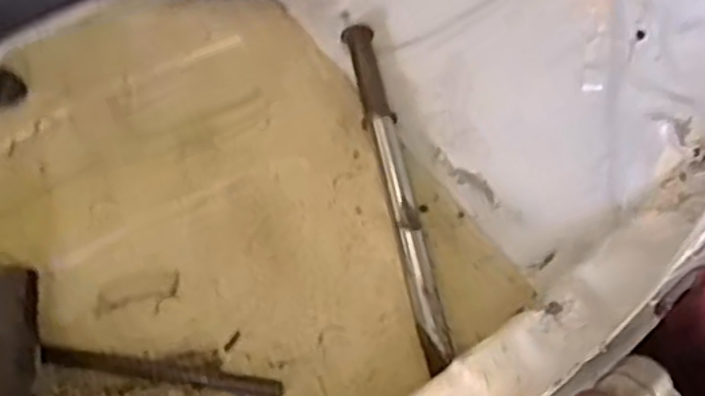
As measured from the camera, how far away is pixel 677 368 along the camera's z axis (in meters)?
0.589

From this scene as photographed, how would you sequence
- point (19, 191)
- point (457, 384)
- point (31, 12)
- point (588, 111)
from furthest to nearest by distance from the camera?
point (31, 12) → point (19, 191) → point (588, 111) → point (457, 384)

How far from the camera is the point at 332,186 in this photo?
658mm

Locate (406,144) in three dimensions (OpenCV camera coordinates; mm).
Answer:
(48, -44, 677)

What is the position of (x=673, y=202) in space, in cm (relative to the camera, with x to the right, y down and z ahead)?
(21.8, 0.3, 51.7)

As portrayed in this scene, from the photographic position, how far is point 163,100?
723mm

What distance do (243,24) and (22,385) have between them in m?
0.347

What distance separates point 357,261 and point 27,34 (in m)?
0.377

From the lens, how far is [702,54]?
56.4 cm

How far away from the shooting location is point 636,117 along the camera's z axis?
0.605m

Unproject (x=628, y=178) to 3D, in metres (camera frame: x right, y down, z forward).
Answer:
(0.213, -0.015, 0.592)

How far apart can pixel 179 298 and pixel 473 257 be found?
8.98 inches

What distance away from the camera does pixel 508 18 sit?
0.689m

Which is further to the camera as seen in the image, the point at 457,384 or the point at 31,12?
the point at 31,12

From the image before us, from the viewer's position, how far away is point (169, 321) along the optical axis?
2.089 ft

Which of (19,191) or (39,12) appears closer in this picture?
(19,191)

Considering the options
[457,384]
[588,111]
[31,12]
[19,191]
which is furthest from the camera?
[31,12]

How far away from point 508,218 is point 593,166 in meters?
0.079

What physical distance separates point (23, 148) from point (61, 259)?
4.55 inches

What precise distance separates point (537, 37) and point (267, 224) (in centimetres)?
27.3

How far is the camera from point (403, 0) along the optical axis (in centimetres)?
74.0

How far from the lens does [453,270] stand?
608 millimetres

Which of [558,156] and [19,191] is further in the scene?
[19,191]
